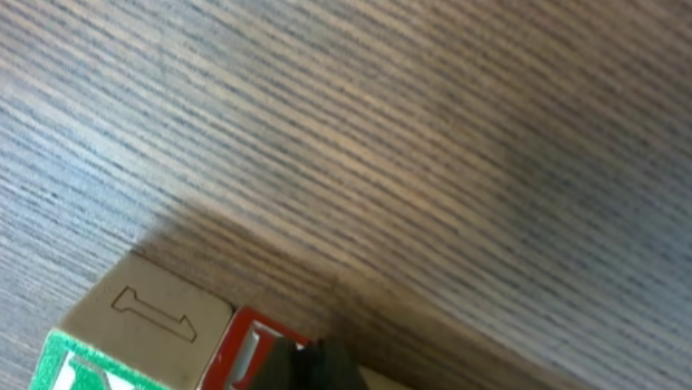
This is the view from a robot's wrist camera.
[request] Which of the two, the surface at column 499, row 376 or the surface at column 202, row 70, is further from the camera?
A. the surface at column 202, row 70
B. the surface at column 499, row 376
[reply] B.
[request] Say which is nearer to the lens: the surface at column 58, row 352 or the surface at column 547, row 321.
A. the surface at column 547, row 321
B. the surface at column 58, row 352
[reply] B.
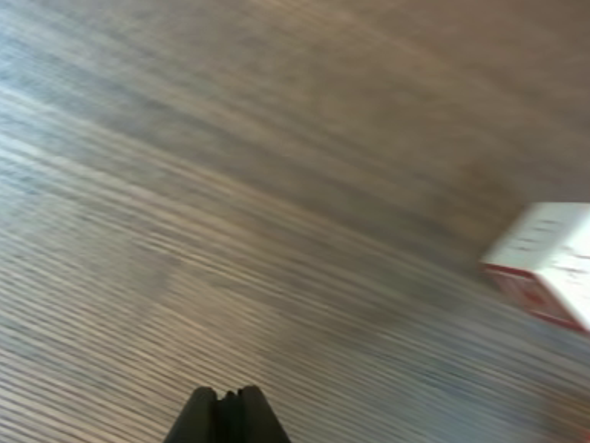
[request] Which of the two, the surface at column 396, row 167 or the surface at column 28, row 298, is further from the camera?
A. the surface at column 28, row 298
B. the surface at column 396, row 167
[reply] B.
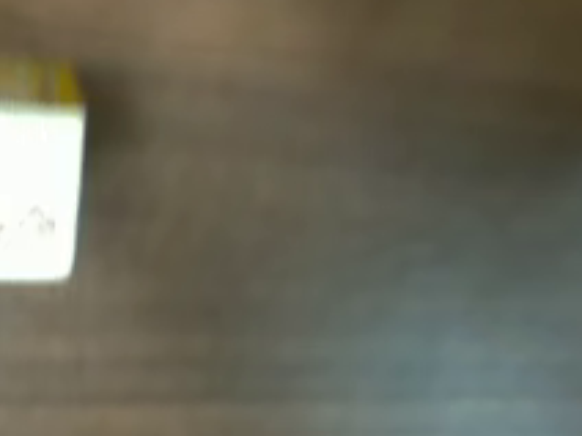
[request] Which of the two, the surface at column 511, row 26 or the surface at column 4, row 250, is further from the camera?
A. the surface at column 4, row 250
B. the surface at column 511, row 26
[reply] B.
